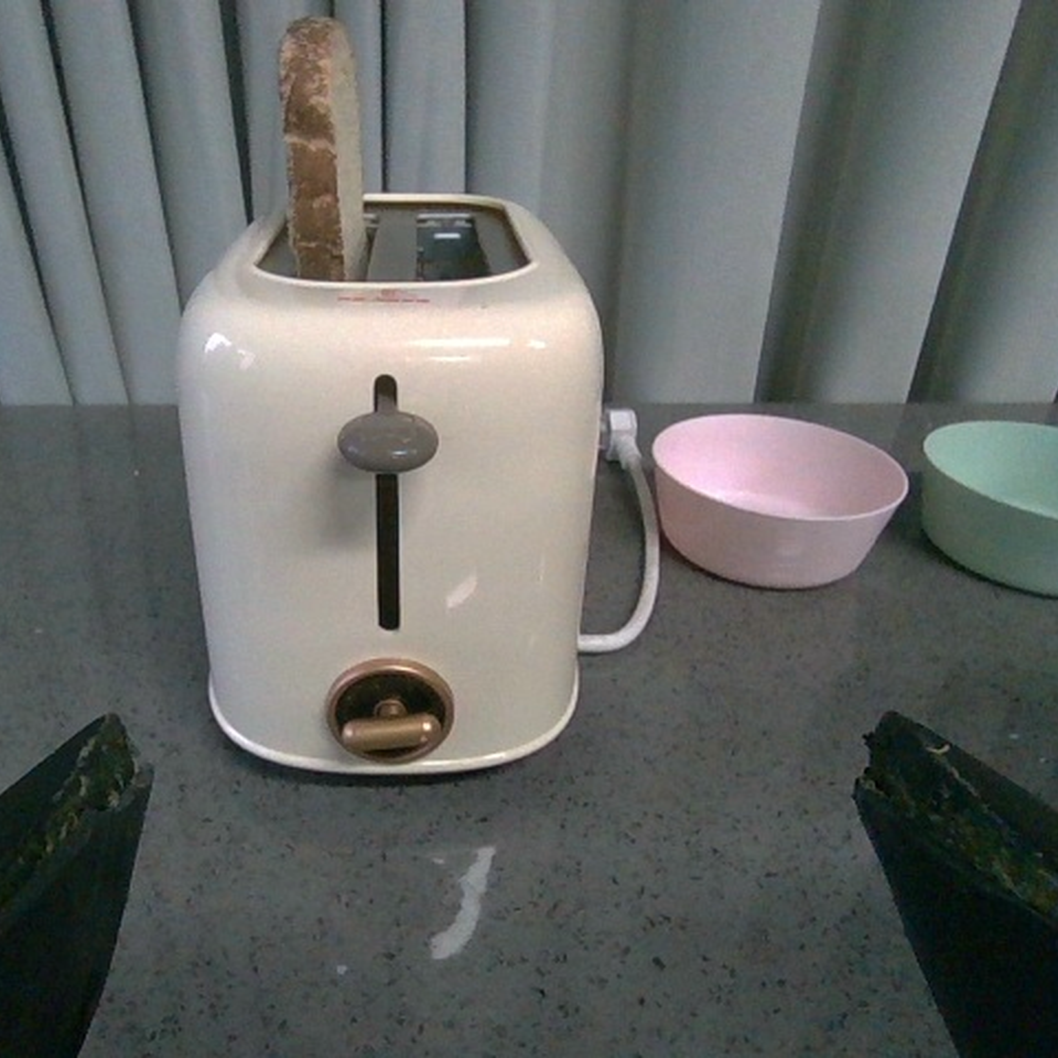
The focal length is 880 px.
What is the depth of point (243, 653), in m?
0.271
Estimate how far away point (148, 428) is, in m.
0.580
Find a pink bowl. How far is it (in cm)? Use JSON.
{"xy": [743, 479], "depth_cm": 48.5}
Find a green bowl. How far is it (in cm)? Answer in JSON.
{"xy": [1012, 527], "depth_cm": 39.3}
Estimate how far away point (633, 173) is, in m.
0.567
